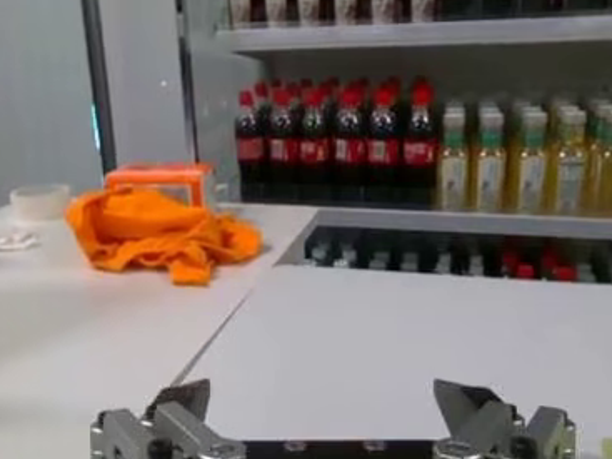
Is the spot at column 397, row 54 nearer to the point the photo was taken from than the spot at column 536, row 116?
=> No.
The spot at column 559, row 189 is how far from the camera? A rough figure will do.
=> ~1.1 m.
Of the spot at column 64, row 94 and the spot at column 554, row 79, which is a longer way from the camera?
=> The spot at column 64, row 94.
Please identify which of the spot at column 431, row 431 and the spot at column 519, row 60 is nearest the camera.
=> The spot at column 431, row 431.
